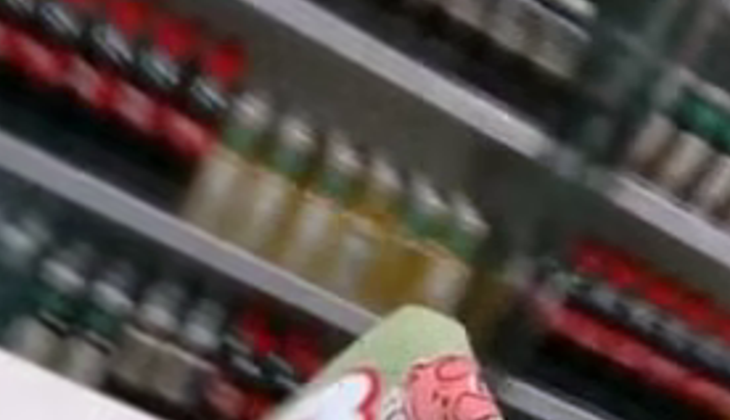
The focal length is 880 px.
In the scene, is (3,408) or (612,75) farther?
(612,75)

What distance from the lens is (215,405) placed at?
51.81 inches

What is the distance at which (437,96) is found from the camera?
1.269m

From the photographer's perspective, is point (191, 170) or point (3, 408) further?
point (191, 170)

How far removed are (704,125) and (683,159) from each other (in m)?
0.064

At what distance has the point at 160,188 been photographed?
4.223 ft

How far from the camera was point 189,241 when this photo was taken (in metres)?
1.256

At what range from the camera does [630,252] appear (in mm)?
1614

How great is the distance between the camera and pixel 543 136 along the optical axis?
1.293m

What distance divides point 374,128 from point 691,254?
65.3cm

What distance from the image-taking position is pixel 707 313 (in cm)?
144.3

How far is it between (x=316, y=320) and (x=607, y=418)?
0.502 metres

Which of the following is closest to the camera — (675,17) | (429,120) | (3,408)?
(3,408)

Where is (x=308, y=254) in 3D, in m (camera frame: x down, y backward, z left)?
(0.069, -1.306, 0.082)

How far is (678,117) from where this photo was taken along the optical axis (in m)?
1.346

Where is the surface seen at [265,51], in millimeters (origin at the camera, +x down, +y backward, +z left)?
(-267, -1538, 166)

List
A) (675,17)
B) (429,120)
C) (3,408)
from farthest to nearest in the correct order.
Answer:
(429,120) > (675,17) > (3,408)

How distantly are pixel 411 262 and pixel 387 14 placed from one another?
0.366 meters

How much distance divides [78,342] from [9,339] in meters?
0.095

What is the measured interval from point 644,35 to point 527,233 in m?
0.311

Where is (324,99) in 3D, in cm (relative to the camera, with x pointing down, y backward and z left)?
(-19.1, -156.1, 6.9)

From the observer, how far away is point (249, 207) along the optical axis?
1288 mm

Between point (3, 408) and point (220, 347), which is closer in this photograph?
point (3, 408)
